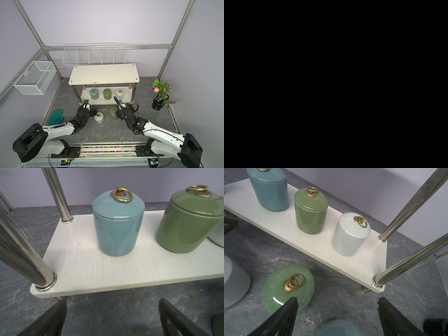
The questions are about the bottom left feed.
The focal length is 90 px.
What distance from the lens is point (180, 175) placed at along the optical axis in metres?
0.419

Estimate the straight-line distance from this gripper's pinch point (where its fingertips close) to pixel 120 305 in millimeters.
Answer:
99

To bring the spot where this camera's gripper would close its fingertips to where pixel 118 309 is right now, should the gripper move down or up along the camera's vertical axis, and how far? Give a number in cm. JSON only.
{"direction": "down", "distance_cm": 5.1}

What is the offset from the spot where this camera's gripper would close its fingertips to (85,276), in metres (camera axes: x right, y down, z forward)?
(-0.040, -0.013, 0.052)

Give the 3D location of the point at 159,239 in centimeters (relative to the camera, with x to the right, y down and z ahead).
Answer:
(9.3, -2.3, 18.7)

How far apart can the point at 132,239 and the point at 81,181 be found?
15.65 inches

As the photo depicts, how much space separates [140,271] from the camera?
15.5 cm

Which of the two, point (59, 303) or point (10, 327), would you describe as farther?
point (10, 327)

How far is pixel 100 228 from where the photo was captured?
133 millimetres

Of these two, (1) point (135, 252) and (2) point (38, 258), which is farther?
(1) point (135, 252)

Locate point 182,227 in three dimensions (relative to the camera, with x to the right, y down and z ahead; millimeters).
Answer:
(106, -35, 143)

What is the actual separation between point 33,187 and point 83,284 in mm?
491

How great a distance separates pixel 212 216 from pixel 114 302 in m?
0.193

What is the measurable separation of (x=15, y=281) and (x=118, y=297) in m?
0.231

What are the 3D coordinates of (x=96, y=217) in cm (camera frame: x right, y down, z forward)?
(-2.1, -4.4, 12.7)

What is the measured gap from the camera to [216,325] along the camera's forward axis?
158 mm

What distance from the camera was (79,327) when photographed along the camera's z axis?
0.525 ft

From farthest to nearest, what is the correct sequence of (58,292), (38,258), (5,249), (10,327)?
1. (10,327)
2. (58,292)
3. (38,258)
4. (5,249)

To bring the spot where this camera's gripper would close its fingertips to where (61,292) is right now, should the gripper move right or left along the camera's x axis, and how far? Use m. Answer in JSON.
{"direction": "left", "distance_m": 0.070}

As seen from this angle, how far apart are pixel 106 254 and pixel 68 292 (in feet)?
0.271

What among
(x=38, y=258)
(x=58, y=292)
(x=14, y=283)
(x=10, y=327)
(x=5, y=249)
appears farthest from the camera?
(x=14, y=283)

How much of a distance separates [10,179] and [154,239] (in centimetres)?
57.7

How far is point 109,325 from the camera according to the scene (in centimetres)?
16.2

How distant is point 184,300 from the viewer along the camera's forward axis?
0.189m

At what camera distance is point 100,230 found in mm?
138

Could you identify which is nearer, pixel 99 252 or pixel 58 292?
pixel 58 292

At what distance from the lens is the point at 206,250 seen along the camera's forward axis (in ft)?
0.605
